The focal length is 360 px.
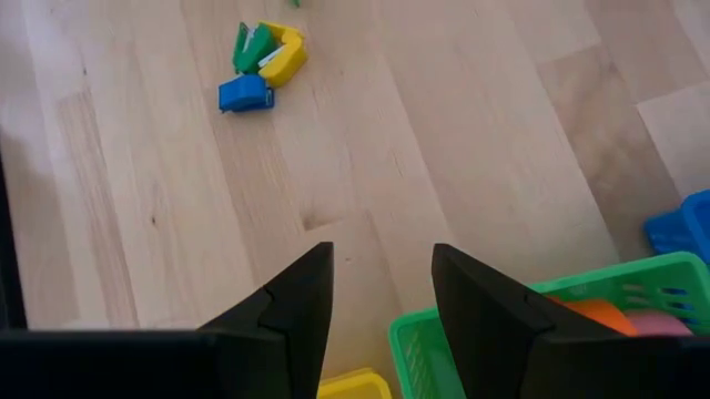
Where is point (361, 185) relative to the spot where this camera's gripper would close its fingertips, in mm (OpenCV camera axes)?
(-5, -29, 155)

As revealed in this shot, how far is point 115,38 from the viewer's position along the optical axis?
30.2 cm

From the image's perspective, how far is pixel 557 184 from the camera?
24.5 cm

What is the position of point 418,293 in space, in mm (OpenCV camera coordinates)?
(45, 65, 249)

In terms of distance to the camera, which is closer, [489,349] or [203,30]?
[489,349]

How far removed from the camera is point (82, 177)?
29.4cm

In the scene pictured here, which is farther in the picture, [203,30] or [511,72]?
[203,30]

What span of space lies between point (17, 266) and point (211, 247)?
0.17m

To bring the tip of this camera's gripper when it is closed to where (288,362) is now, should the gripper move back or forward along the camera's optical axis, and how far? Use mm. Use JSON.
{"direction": "back", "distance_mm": 50}

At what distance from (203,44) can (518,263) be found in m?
0.29

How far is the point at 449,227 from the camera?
252 millimetres

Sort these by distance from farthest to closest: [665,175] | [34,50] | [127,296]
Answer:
[34,50], [127,296], [665,175]

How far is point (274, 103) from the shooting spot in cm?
27.8

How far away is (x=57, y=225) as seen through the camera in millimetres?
295

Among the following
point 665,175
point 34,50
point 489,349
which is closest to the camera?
point 489,349

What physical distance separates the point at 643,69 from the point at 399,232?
7.94 inches

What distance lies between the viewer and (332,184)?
0.27 meters

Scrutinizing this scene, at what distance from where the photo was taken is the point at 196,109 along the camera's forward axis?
28.4cm

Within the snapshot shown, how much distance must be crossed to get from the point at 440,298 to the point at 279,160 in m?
0.20

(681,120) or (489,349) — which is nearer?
(489,349)

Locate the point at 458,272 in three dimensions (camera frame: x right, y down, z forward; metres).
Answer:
(0.025, 0.017, 0.086)

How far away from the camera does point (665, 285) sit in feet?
0.64

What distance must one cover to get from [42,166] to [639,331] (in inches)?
17.00

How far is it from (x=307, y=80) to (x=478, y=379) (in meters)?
0.25

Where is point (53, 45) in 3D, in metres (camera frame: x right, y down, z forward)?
(-0.262, -0.134, 0.311)

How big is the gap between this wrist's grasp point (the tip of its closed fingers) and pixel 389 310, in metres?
0.15

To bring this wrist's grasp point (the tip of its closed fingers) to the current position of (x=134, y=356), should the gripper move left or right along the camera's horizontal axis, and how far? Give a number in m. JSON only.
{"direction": "left", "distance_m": 0.031}
